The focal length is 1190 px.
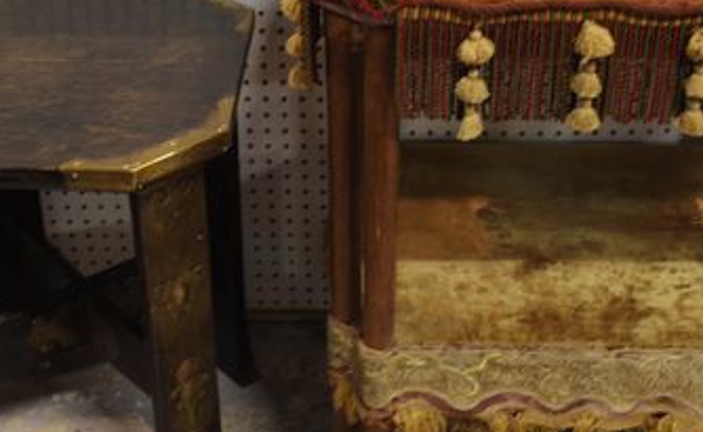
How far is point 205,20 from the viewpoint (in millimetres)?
2032

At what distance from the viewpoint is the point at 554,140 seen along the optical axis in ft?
7.69

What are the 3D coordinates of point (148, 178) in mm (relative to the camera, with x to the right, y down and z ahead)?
(-278, -52, 1640)

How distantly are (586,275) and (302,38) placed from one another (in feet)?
2.04

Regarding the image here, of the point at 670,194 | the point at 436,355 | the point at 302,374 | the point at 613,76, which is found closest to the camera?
the point at 613,76

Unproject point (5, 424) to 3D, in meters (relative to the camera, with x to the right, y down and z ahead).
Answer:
(-0.68, 0.41, 2.37)

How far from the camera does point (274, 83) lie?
2.33 meters

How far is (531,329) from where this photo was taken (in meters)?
1.79

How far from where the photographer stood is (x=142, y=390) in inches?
92.2

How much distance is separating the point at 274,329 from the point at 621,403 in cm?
103

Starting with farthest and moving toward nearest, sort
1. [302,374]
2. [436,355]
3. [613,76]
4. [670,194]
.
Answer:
1. [302,374]
2. [670,194]
3. [436,355]
4. [613,76]

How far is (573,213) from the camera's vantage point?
202 centimetres

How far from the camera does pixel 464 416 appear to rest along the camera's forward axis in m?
1.81

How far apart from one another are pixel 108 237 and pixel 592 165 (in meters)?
1.05

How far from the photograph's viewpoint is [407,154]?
7.14 ft

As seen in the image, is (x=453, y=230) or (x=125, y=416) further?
(x=125, y=416)

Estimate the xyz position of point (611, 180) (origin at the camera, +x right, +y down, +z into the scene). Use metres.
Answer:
(0.46, -0.06, 2.11)

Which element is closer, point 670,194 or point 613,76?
point 613,76

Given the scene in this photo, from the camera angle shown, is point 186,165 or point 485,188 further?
point 485,188

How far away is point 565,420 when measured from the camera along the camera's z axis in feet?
5.90

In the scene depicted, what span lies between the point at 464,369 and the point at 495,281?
7.0 inches

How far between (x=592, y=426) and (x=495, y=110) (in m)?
0.57

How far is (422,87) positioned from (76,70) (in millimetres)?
640
